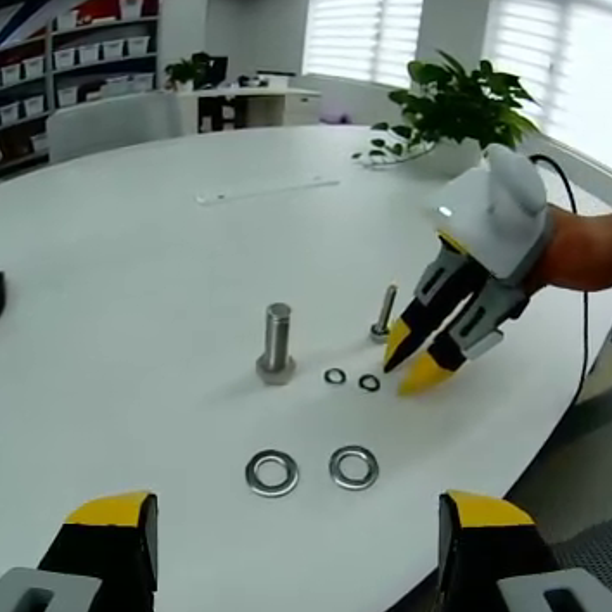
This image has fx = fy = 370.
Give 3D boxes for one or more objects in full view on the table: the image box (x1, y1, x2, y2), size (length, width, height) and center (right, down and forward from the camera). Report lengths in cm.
- large metal bolt: [256, 303, 296, 386]; [2.9, 1.9, 6.7]; [-2.2, 3.4, 28.4] cm

